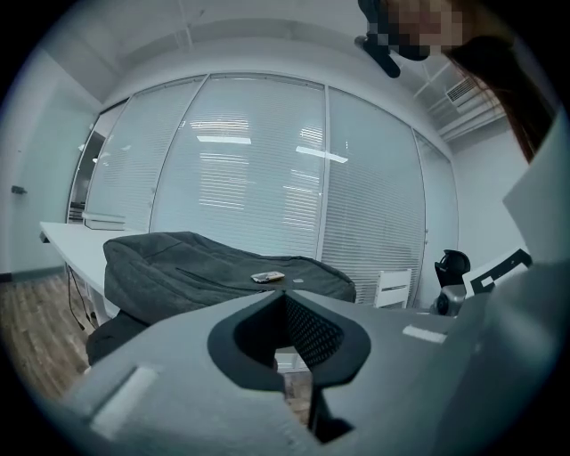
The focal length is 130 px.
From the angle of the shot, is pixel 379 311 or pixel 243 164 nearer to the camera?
pixel 379 311

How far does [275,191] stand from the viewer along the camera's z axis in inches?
31.05

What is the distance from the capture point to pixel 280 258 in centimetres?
42.8

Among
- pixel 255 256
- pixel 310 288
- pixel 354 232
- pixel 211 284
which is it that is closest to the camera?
pixel 211 284

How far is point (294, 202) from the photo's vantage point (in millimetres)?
800

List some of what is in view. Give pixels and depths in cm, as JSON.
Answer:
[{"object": "backpack", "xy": [206, 268], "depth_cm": 21.8}]

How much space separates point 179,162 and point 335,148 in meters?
1.083

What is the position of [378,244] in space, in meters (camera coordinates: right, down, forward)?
(0.693, 0.136, 0.861)

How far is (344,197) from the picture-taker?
0.839 m

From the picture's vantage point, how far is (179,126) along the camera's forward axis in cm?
71.5

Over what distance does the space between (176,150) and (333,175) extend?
110.1 centimetres

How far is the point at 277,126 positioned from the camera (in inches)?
32.04

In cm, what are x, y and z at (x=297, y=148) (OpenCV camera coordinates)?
(9.0, -52.1, 82.3)

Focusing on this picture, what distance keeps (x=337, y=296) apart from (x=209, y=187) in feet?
2.754

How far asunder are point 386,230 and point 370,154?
613mm

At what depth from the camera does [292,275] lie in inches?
12.76

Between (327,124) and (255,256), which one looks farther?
(327,124)

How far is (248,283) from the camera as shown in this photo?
0.227 meters
